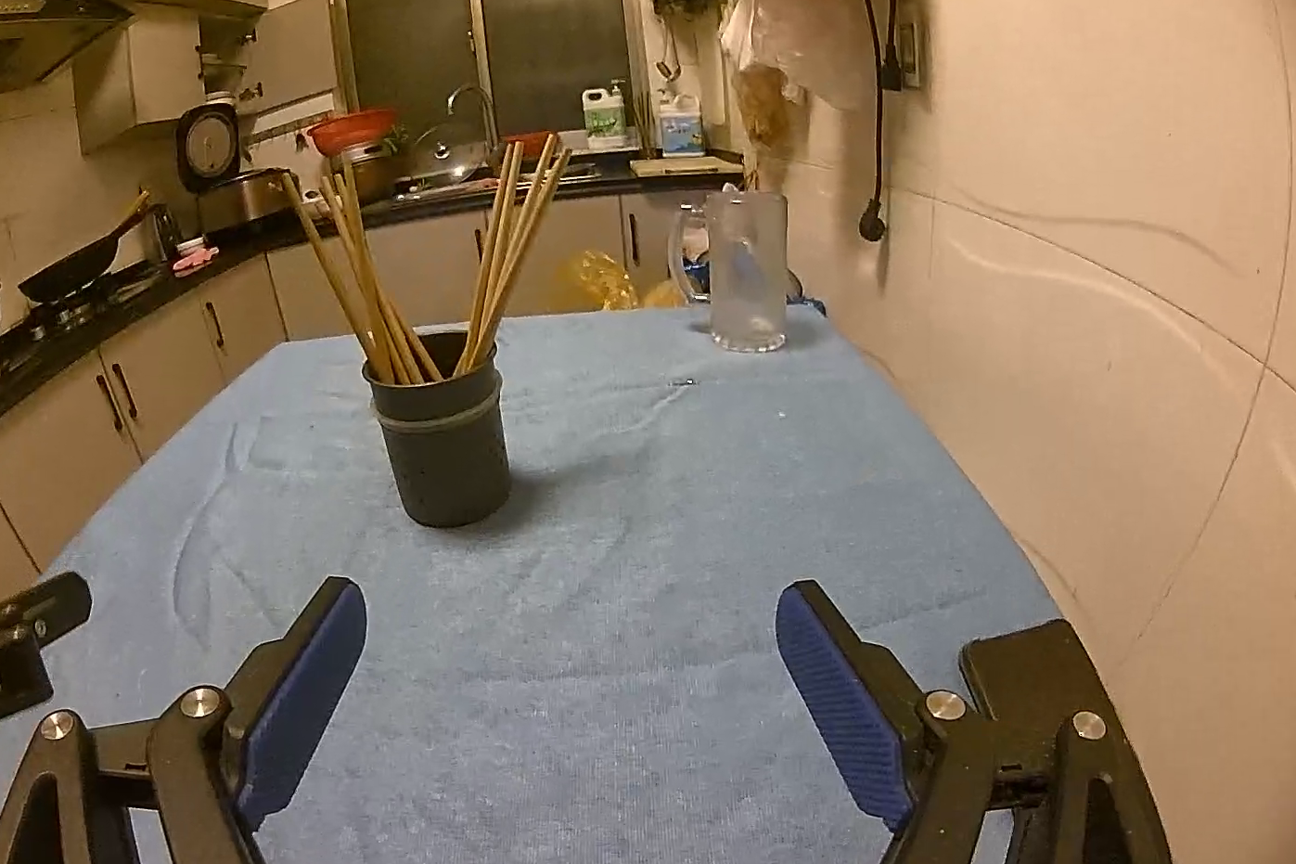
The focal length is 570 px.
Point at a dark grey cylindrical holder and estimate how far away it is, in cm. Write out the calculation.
Pixel: (447, 455)
Edge pixels: (386, 448), (505, 435)
Span in the image = sqrt((505 - 386)^2 + (448 - 435)^2) = 120 px
Actual span: about 7.2 cm
Distance = focal length * actual span / span in the image = 570 * 7.2 / 120 = 34.2 cm
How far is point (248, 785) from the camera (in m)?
0.056
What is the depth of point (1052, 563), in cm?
35.6
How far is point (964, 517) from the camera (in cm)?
29.6
